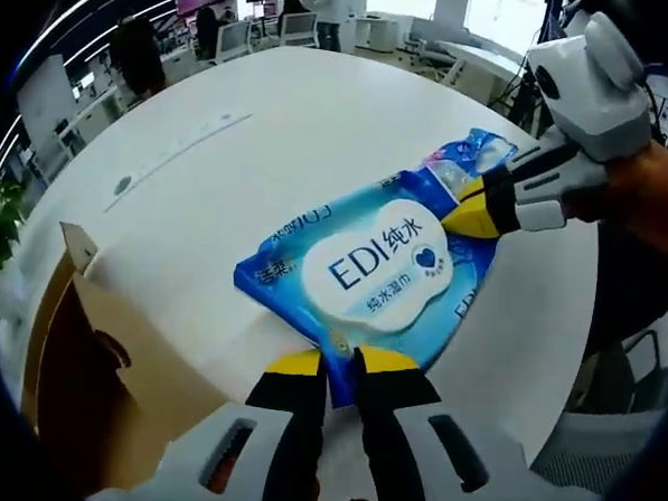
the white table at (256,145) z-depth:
27.5 centimetres
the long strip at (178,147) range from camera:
29.3 centimetres
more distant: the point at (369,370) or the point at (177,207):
The point at (177,207)
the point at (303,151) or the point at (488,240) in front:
The point at (488,240)
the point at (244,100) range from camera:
36.5 centimetres
